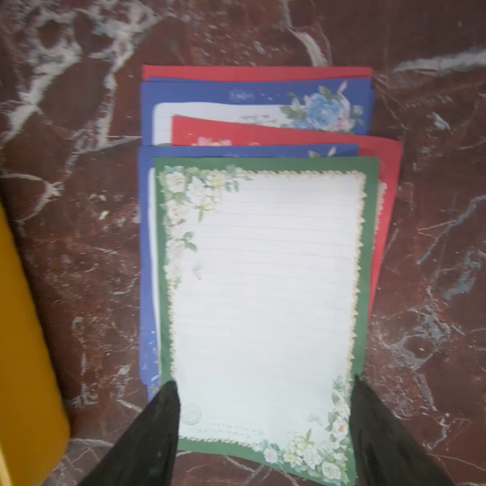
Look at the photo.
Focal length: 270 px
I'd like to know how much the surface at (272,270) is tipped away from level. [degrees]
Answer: About 1 deg
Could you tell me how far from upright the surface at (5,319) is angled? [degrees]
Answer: About 16 deg
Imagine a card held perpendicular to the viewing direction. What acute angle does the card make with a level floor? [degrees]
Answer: About 17 deg
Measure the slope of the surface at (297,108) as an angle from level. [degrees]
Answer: About 1 deg
